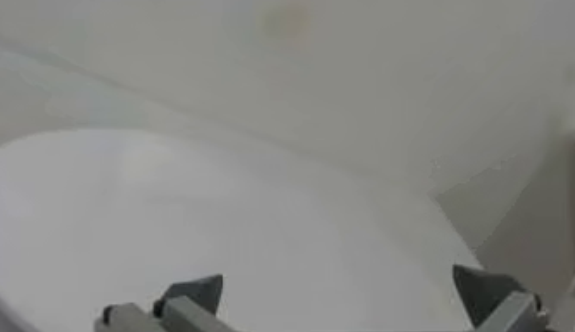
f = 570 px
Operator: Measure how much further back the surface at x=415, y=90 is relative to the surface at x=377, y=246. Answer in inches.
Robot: 7.7 in.
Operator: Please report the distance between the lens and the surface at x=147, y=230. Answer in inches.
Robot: 15.4 in.
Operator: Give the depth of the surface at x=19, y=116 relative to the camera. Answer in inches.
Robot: 19.5 in.
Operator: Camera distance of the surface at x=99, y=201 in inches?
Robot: 15.6 in.
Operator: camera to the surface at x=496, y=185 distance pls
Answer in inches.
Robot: 29.5 in.
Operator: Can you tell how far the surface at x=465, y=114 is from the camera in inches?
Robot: 28.3 in.
